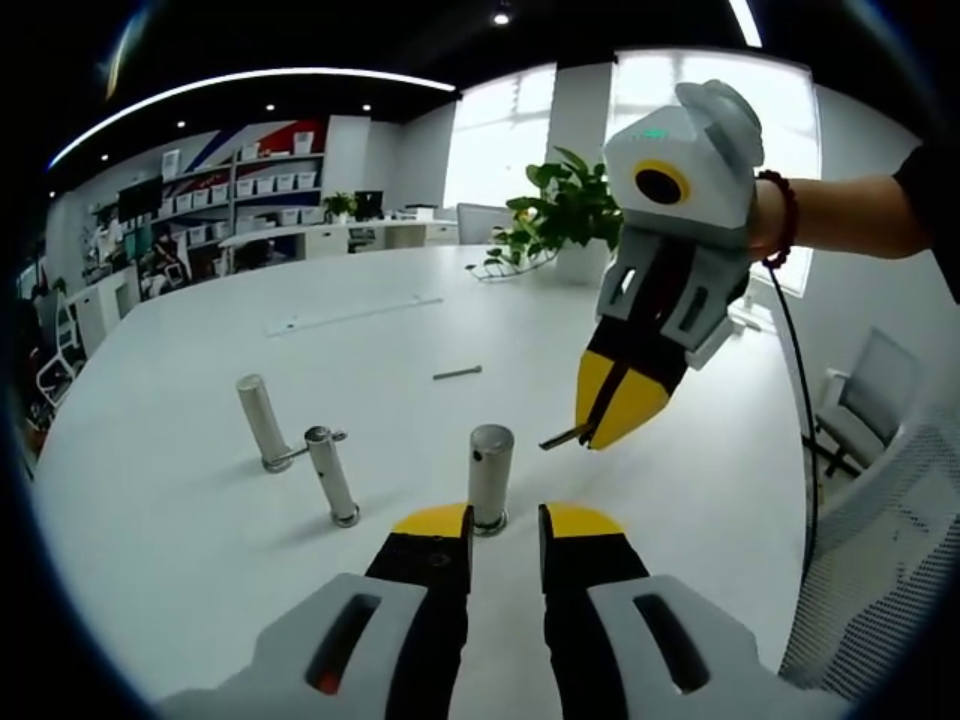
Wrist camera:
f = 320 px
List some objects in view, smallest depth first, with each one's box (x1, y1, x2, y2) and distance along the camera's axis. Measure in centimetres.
silver metal cylinder: [304, 426, 360, 528], 12.2 cm
silver metal cylinder: [468, 424, 514, 536], 13.4 cm
silver metal cylinder: [237, 374, 292, 474], 16.7 cm
green potted plant: [482, 147, 622, 285], 68.1 cm
green potted plant: [322, 192, 357, 224], 269.4 cm
white storage bin: [256, 176, 276, 195], 319.7 cm
white storage bin: [294, 132, 315, 154], 331.9 cm
white storage bin: [297, 171, 316, 189], 366.6 cm

